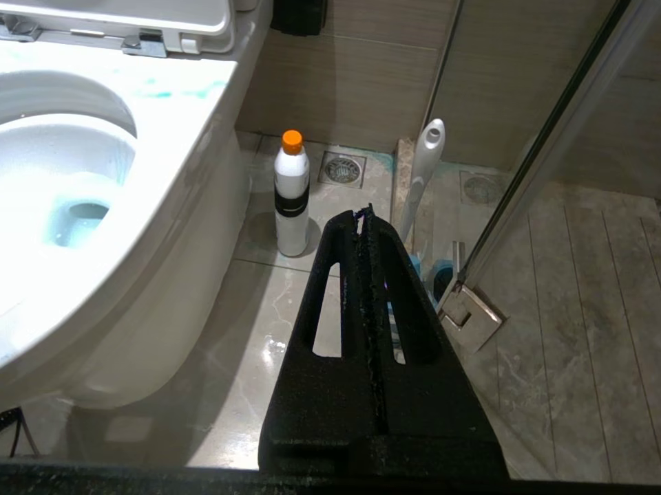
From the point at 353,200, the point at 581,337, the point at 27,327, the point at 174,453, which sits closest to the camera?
the point at 27,327

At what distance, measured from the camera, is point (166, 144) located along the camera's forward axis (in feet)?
1.590

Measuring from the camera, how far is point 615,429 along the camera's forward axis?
2.387 ft

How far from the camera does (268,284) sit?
0.846m

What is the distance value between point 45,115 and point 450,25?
66.4cm

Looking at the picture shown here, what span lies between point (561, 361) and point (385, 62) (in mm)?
644

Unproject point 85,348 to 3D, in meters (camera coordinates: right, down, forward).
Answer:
(-0.249, 0.102, 0.439)

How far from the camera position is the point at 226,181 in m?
0.784

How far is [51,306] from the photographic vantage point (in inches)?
14.46

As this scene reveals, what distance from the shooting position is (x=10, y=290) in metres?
0.536

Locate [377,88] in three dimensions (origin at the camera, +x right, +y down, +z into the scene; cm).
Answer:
(9.6, -33.2, 93.2)

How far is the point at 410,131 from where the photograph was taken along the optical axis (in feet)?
3.306

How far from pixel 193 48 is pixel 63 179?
0.269 m

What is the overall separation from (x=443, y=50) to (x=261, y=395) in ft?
2.252

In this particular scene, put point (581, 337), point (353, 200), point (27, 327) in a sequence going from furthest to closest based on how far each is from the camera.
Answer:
point (353, 200) > point (581, 337) > point (27, 327)

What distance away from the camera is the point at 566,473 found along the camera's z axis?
686 mm

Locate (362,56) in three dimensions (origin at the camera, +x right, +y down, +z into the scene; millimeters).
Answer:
(61, -377, 883)

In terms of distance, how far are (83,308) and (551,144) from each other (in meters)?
0.403

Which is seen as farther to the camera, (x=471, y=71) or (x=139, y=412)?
(x=471, y=71)

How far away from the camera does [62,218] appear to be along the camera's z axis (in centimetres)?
63.3

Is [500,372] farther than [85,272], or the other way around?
[500,372]

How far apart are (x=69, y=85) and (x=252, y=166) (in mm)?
492

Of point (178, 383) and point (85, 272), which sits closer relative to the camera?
point (85, 272)
